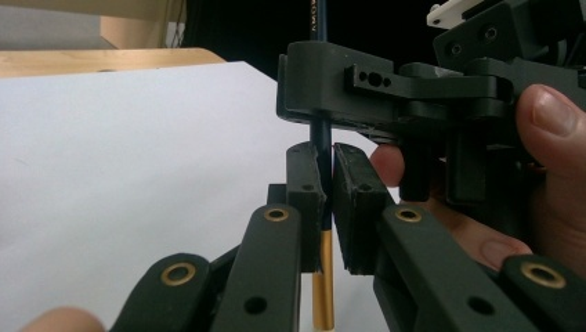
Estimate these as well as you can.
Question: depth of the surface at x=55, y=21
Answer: 190.7 centimeters

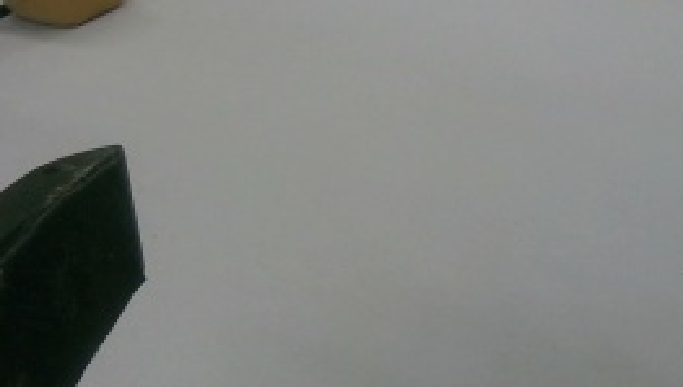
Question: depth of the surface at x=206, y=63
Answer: 33.3 centimeters

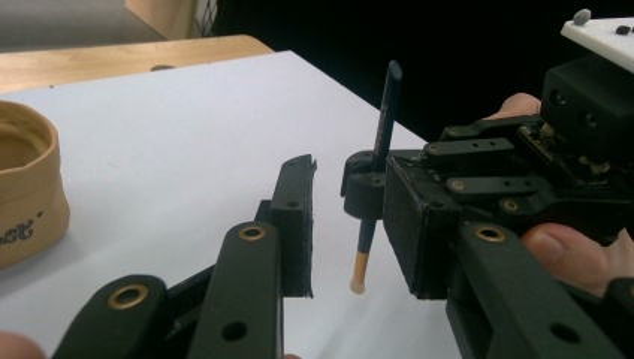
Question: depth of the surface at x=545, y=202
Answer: 13.2 centimeters

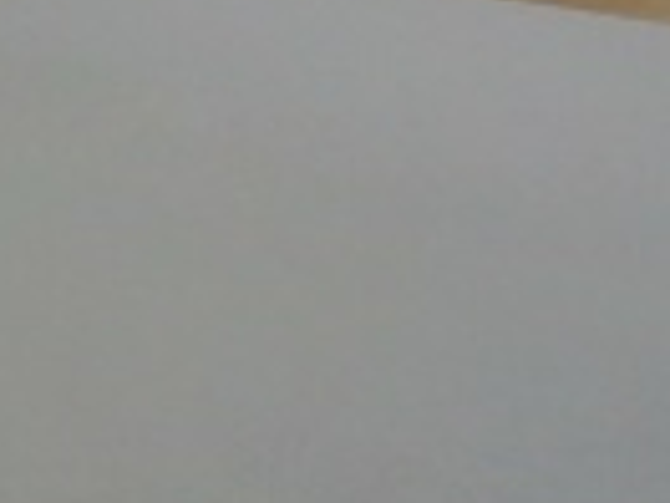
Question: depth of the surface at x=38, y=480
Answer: 20.0 centimeters

